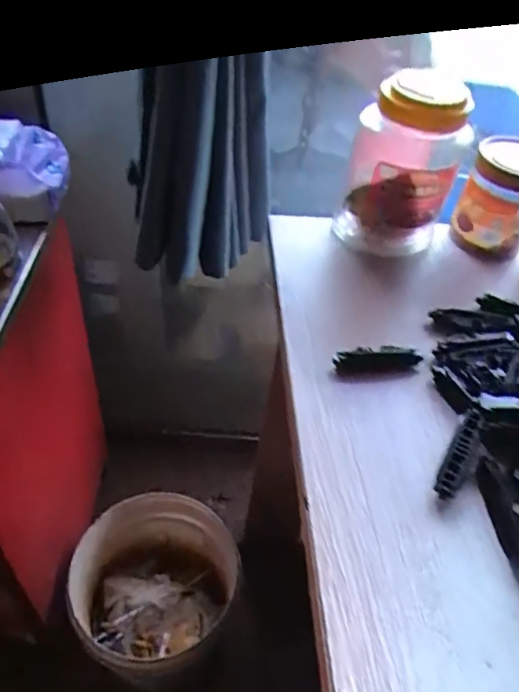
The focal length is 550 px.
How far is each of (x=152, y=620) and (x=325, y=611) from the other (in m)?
0.71

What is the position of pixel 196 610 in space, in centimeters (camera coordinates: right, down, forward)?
(-11.0, 46.1, 95.3)

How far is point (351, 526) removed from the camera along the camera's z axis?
1.264ft

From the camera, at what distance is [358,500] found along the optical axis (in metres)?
0.40

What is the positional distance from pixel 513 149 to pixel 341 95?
59.2 centimetres

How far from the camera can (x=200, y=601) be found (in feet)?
3.15

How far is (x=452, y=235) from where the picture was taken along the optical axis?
2.077 ft

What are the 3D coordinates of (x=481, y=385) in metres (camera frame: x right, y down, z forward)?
(0.187, 0.033, 0.460)

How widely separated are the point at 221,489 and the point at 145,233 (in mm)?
684

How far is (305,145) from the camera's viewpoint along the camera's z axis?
3.510 ft

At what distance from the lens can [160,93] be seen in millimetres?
593

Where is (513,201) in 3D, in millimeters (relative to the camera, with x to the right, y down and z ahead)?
(270, -154, 583)

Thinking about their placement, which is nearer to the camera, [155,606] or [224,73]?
[224,73]

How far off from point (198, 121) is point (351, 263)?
8.96 inches

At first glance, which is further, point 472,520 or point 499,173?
point 499,173

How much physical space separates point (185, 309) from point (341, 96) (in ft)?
1.81

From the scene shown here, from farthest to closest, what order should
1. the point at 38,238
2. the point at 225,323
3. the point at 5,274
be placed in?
the point at 225,323, the point at 38,238, the point at 5,274

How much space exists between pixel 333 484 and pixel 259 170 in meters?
0.49

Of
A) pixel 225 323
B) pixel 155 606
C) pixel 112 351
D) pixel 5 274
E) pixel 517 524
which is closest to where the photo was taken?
pixel 517 524

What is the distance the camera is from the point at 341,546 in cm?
37.4

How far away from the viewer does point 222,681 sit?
100.2cm

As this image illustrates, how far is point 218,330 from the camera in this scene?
54.12 inches

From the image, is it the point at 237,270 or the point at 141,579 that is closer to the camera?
the point at 141,579
